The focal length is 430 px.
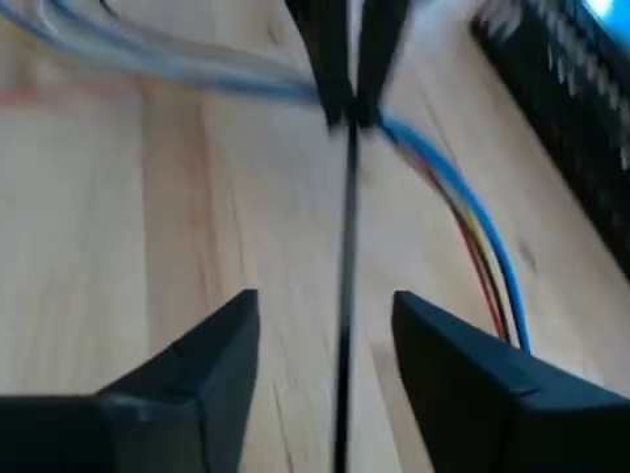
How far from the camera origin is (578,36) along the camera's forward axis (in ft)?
0.934

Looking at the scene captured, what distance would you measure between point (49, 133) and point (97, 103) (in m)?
0.027

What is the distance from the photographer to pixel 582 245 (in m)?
0.265

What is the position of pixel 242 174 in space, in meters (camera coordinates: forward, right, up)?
(0.198, -0.034, 0.029)

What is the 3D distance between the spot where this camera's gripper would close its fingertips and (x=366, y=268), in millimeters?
91

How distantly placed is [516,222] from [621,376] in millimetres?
93

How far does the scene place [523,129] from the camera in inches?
11.93

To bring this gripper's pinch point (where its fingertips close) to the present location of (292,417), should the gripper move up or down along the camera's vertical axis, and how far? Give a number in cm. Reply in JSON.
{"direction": "down", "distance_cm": 4.7}

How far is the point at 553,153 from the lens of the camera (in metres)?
0.294

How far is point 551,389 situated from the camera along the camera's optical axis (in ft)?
0.205

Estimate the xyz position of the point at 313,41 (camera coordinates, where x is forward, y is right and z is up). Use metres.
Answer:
(0.159, -0.001, 0.073)

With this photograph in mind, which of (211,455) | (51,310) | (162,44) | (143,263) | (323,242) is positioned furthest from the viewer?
(162,44)

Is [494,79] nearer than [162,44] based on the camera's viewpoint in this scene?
No

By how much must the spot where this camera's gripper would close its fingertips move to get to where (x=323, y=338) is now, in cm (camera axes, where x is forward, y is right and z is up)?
(6.4, -0.1, -2.3)

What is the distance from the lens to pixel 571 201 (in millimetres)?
281

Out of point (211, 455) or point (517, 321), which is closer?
point (211, 455)

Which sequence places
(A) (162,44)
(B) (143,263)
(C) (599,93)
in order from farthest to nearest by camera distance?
(C) (599,93)
(A) (162,44)
(B) (143,263)

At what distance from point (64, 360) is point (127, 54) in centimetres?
15.1

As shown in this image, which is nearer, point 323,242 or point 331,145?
point 323,242

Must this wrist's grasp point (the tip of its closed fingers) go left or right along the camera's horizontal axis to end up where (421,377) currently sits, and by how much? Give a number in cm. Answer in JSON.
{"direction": "right", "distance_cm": 1.7}

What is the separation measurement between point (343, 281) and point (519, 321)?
94 mm

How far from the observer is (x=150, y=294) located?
156 mm

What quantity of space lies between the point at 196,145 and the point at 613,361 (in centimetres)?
23.8

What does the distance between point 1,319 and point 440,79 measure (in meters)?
0.284

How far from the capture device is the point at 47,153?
0.167m

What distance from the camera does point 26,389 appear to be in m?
0.128

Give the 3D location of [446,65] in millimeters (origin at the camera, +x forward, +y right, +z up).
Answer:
(308, 93, 122)
